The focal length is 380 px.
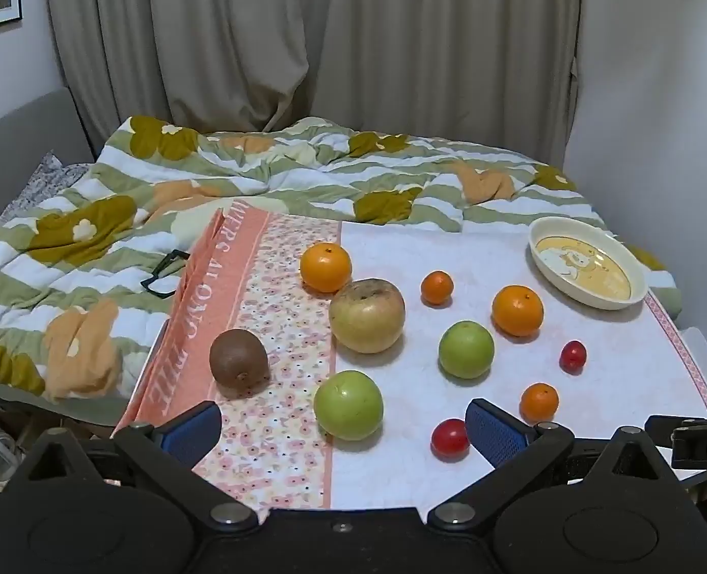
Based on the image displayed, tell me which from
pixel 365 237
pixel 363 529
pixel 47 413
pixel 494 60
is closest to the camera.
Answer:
pixel 363 529

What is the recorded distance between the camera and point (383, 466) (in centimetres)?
28.0

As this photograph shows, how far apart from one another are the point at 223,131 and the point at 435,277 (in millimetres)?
1322

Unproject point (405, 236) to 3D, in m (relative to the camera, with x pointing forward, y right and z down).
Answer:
(0.536, 0.074, -0.072)

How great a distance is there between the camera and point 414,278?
0.463m

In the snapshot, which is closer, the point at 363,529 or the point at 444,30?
the point at 363,529

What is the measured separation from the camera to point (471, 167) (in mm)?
1129

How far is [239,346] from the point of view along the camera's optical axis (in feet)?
1.066

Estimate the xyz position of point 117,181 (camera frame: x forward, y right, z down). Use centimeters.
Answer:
(97.3, -71.3, -33.7)

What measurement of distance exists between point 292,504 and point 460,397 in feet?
0.584

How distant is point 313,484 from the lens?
267mm

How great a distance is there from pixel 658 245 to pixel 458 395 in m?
1.041

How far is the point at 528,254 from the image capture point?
51.8cm

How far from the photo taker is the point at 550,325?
0.407 meters

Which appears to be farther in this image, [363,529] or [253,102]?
[253,102]

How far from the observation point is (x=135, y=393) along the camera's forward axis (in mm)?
273

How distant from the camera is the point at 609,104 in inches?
40.86

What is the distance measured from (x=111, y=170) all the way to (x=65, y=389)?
2.364 ft

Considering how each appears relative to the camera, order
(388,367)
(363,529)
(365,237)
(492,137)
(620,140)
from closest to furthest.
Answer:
(363,529)
(388,367)
(365,237)
(620,140)
(492,137)

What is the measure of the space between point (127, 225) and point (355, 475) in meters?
0.924

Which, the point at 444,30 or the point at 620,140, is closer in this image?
the point at 620,140

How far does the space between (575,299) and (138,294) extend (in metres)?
0.783

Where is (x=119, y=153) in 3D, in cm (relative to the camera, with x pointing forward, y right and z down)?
(99.2, -73.3, -44.0)
